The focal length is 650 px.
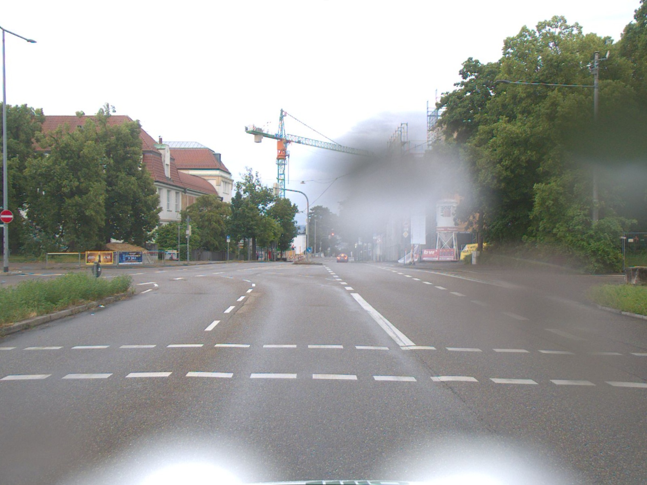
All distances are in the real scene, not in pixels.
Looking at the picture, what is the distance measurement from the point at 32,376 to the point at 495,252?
42122 mm

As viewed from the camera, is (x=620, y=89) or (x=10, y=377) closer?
(x=10, y=377)

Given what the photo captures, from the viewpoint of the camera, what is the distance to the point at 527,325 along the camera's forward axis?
13.0 metres

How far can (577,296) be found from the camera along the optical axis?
2068 centimetres

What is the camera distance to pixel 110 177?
6002cm

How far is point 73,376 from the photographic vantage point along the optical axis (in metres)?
7.40

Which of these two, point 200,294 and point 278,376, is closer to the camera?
point 278,376

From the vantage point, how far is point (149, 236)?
64.0 m

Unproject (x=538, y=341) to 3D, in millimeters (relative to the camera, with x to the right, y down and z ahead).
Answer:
(3551, 1558, 10787)

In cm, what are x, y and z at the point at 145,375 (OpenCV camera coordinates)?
(-202, 144, 744)

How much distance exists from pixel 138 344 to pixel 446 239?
63.7 meters

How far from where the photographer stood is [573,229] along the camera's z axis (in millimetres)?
35783

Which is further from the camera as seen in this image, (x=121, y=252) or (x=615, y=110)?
(x=121, y=252)

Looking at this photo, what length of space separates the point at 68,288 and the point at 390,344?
8355mm

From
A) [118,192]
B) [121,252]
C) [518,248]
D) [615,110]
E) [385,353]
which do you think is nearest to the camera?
[385,353]

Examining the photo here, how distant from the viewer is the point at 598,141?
34.2 meters

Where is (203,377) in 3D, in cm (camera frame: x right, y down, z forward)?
(-134, 144, 732)

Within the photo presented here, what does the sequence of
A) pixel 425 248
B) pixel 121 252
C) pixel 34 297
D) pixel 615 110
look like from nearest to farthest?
1. pixel 34 297
2. pixel 615 110
3. pixel 121 252
4. pixel 425 248

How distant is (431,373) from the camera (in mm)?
7880

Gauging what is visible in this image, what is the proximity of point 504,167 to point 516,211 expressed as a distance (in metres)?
3.39

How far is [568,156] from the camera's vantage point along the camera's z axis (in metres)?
36.4

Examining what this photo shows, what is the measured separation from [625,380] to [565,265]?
2731cm

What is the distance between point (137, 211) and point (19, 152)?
1105cm
